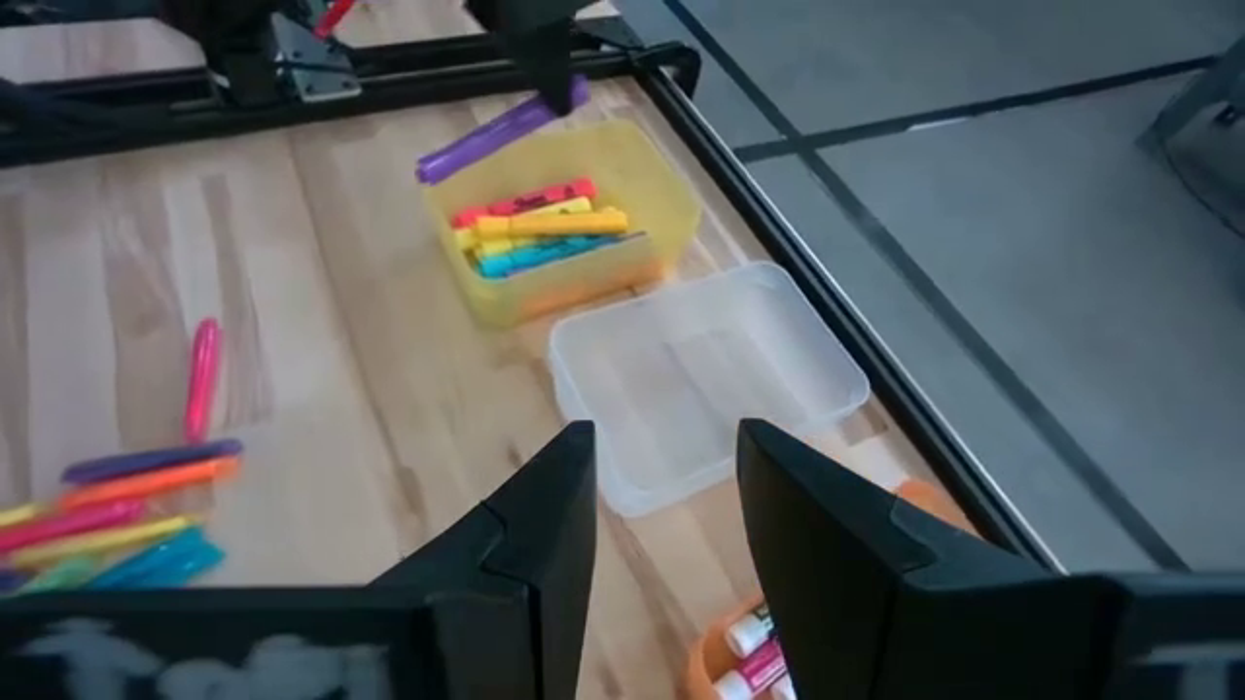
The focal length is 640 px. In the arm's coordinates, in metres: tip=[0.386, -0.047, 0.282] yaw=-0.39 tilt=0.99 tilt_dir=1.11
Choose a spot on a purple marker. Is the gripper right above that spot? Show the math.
Purple marker: pixel (530, 115)
Going straight down, the gripper lands at: (578, 694)
Error right in the picture ≈ -0.053 m
Error up in the picture ≈ 0.298 m
Picture right, in the arm's axes = (cos(yaw), sin(yaw)) = (cos(-0.39), sin(-0.39)) = (0.925, -0.380)
Picture up, in the arm's axes = (-sin(yaw), cos(yaw)) = (0.380, 0.925)
Move = error right × picture right + error up × picture up = -0.053 × (0.925, -0.380) + 0.298 × (0.380, 0.925) = (0.064, 0.296) m
Target = tip + move = (0.386, -0.047) + (0.064, 0.296) = (0.450, 0.249) m
Length of the move = √(0.064² + 0.296²) = 0.303 m
Lined up (within 0.02 m)? 0.303 ≥ 0.02, so no
